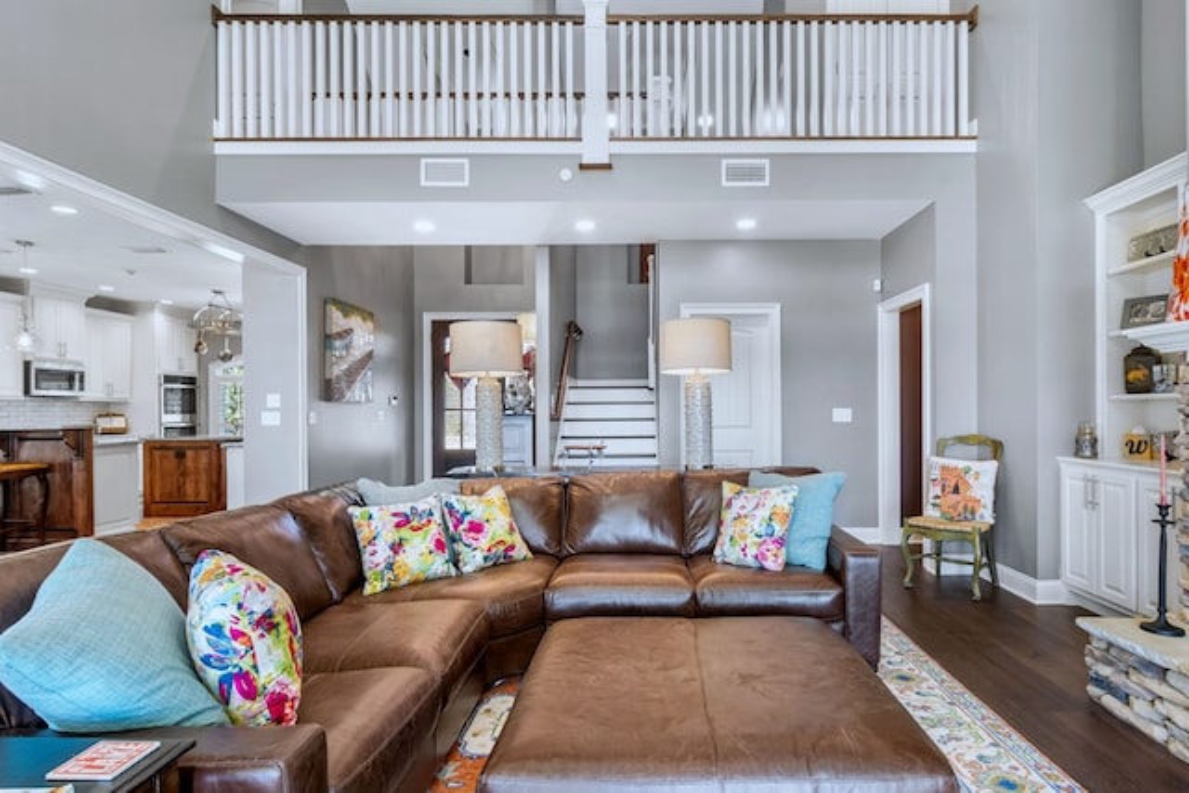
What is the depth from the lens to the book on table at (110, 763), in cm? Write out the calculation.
Edge pixels: (45, 779), (161, 741)
True span across the line of sight: about 18.8 cm
Apparent span = sqrt((161 - 45)^2 + (779 - 741)^2) = 122 px
Focal length: about 680 px
Depth = focal length * true span / apparent span = 680 * 18.8 / 122 = 104.8 cm
